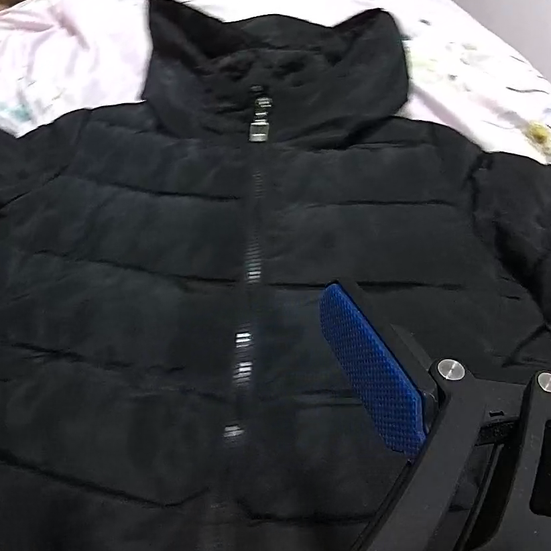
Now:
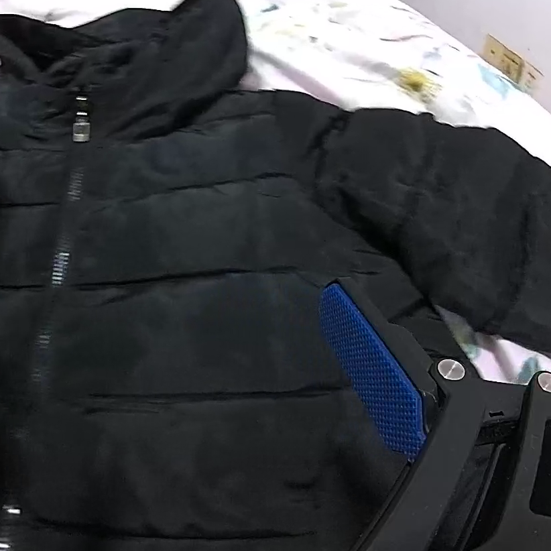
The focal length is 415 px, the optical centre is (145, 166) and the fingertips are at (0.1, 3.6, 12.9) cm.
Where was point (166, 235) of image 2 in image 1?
[353, 245]
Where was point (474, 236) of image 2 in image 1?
out of view
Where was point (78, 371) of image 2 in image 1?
[277, 367]
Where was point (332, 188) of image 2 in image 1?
[488, 221]
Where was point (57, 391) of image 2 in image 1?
[259, 387]
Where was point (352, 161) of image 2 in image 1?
[503, 200]
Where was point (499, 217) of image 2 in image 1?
out of view
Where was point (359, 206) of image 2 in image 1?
[509, 240]
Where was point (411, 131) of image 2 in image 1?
[542, 180]
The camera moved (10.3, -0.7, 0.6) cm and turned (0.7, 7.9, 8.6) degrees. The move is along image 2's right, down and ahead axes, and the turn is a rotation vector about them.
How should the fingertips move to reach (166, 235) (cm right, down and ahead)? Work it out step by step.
In image 1: (353, 245)
Lens distortion: too large to triangulate
Estimated depth ≈ 27.6 cm
Right of the camera = (x - centre x) × depth / focal length = (166 - 145) × 27.6 / 415 = 1.4 cm
Down from the camera = (y - centre y) × depth / focal length = (235 - 166) × 27.6 / 415 = 4.6 cm
From the fingertips = (right, down, depth) - fingertips = (1.4, 4.6, 27.6) - (0.1, 3.6, 12.9) = (1.3, 1.0, 14.7) cm
Would closing now pinch that exact spot? no
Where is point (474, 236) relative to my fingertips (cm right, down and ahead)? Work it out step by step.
In image 1: out of view, so can't triangulate
Estimated depth ≈ 19.6 cm
Right of the camera ≈ 20.6 cm
Down from the camera ≈ 4.4 cm
From the fingertips = (right, down, depth) - fingertips = (20.6, 4.4, 19.6) - (0.1, 3.6, 12.9) = (20.5, 0.8, 6.7) cm
Would closing now pinch that exact spot? no
